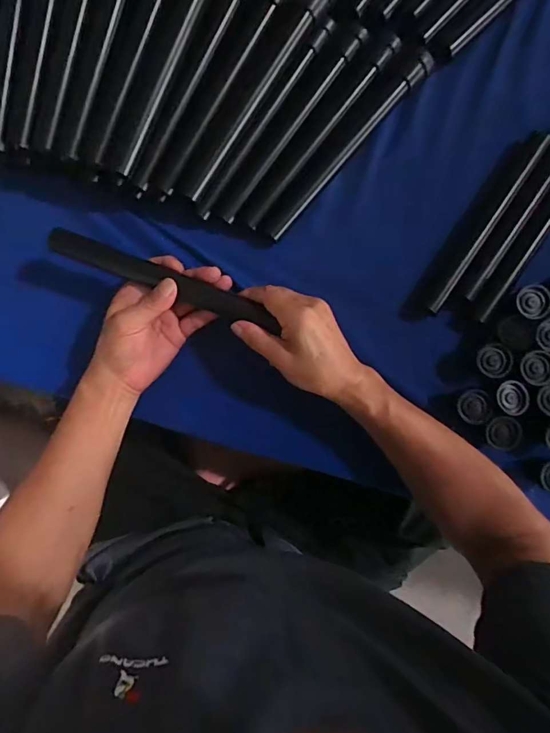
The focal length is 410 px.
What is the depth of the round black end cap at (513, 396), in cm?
41.6
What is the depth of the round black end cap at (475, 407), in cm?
42.0
